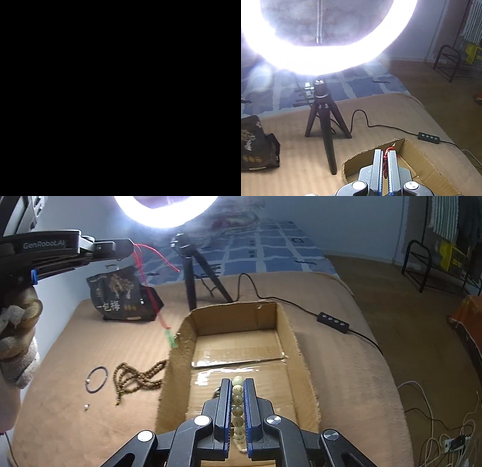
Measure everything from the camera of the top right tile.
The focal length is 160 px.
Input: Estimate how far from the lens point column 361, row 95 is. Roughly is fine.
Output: ~578 millimeters
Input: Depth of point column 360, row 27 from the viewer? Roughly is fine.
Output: ~204 millimeters
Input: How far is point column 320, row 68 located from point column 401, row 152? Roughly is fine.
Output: ~270 millimeters
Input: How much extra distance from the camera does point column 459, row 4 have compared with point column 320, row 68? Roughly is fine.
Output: ~1302 millimeters
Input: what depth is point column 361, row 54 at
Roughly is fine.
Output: ~227 millimeters
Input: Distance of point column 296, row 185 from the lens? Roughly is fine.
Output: ~273 millimeters
